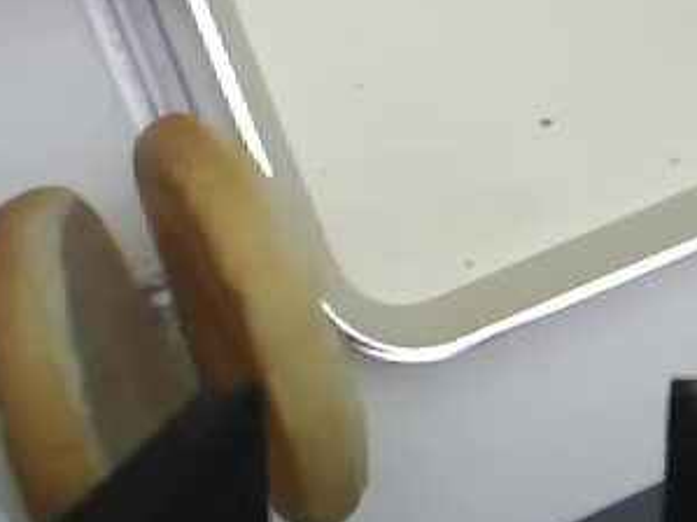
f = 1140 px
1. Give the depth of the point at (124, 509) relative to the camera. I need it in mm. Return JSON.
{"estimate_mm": 93}
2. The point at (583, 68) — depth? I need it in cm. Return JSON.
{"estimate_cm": 28.8}
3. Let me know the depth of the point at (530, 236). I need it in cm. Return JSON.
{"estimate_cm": 29.0}
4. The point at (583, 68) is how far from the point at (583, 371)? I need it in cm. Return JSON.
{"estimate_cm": 7.9}
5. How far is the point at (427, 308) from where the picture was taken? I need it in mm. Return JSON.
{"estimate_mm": 290}
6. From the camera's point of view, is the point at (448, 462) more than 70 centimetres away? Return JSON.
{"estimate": false}
